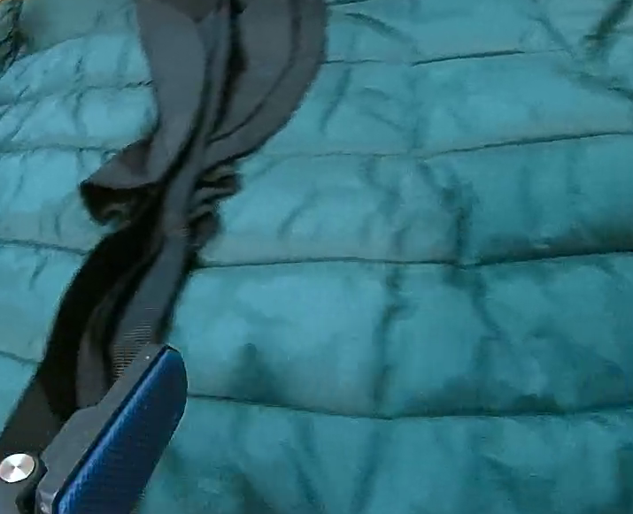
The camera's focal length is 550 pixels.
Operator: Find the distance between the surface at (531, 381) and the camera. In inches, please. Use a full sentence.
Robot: The surface at (531, 381) is at a depth of 5.2 inches.
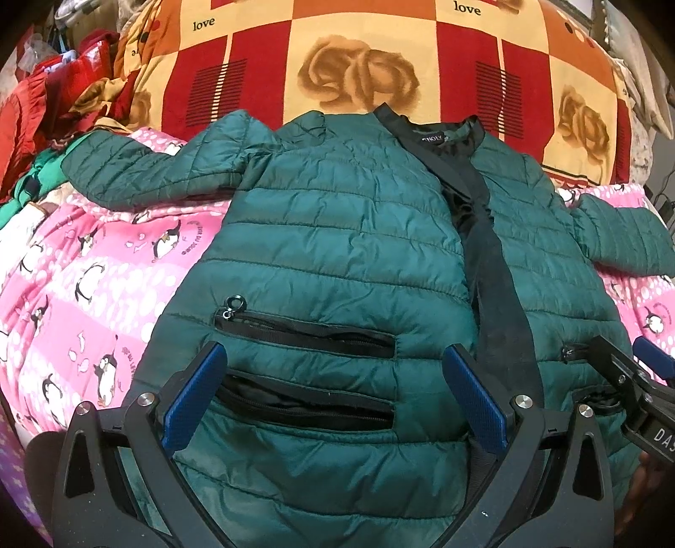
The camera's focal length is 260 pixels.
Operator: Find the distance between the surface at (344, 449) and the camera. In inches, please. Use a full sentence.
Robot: The surface at (344, 449) is at a depth of 4.2 inches.
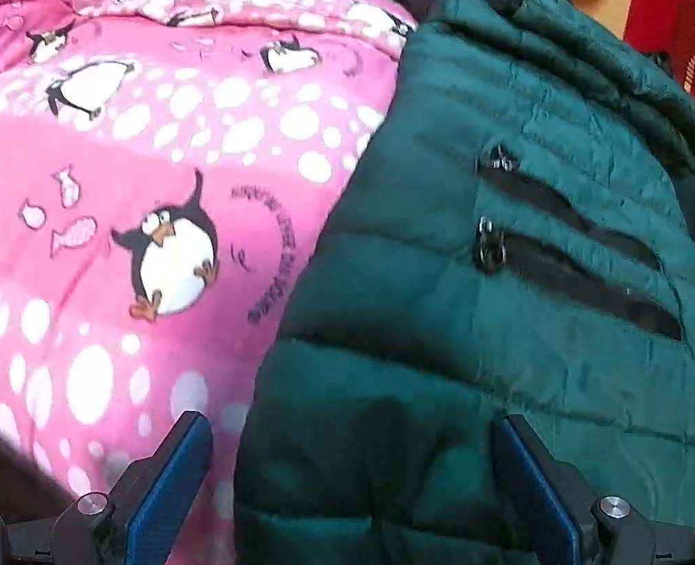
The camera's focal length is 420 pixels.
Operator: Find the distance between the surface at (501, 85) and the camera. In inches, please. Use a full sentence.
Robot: The surface at (501, 85) is at a depth of 8.5 inches.
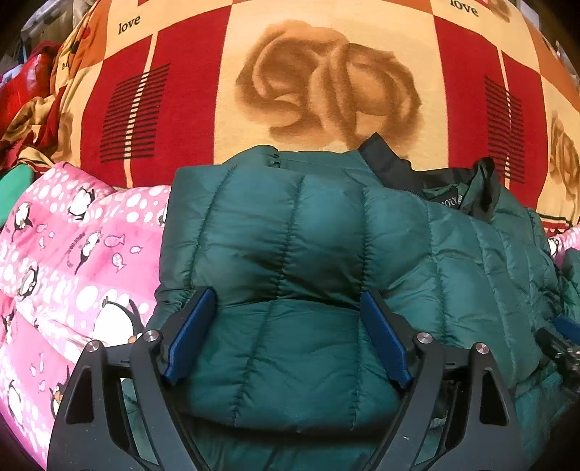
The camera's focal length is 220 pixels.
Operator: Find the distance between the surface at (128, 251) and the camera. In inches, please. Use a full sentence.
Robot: The surface at (128, 251) is at a depth of 6.3 inches.
